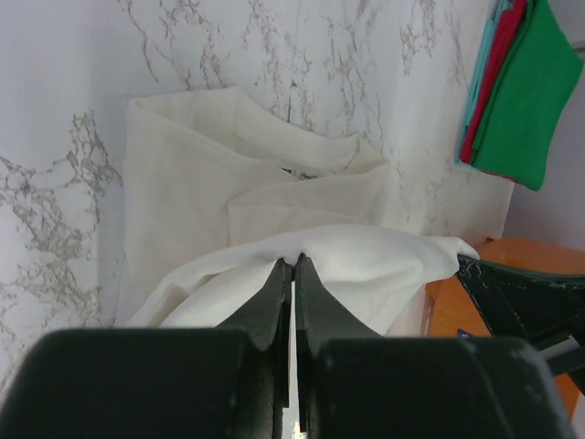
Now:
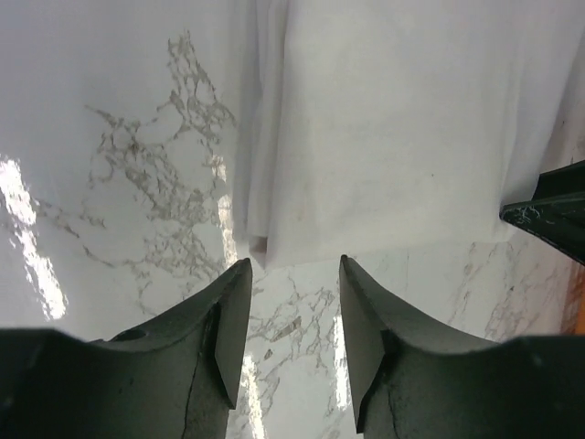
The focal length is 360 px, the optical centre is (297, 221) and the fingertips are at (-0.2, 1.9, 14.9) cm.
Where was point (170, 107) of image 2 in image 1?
[65, 163]
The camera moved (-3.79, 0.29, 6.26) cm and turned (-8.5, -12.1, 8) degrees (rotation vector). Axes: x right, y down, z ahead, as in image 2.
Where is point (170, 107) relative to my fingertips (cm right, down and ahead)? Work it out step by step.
In image 1: (65, 163)
Lens distortion: small
With the camera's turn undone = (65, 163) rotated by (8.5, 12.1, -8) degrees = (148, 141)
Shift in y = 141 - 107 = 34 px
Pixels from centre = 141 - 221 = -80 px
Depth = (focal length * move down - pixels from centre * move ahead) / shift = (360 * 0.29 - (-80) * 6.26) / 34 = (104.4 - (-500.8)) / 34 = 605.2 / 34 = 17.8 cm
Right of the camera = (x - centre x) * depth / focal length = (170 - 297) * 17.8 / 360 = -6.3 cm
Down from the camera = (y - centre y) * depth / focal length = (107 - 221) * 17.8 / 360 = -5.6 cm
From the fingertips = (right, down, depth) - fingertips = (-6.3, -5.6, 17.8) - (-0.2, 1.9, 14.9) = (-6.1, -7.5, 2.9) cm
Between the fingers? no
